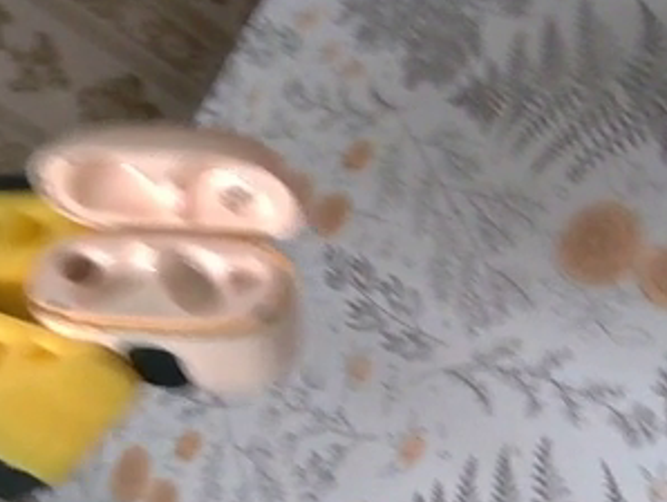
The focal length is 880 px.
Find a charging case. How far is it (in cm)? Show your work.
Pixel: (173, 272)
Edges: (41, 257), (290, 261)
Span in pixels = √((290 - 41)² + (261 - 257)²) = 249 px
Real span ≈ 5.1 cm
Depth = focal length × real span / span in pixels = 880 × 5.1 / 249 = 18.0 cm
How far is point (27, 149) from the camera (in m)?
0.66
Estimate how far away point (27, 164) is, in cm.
66.9
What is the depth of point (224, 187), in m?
0.17
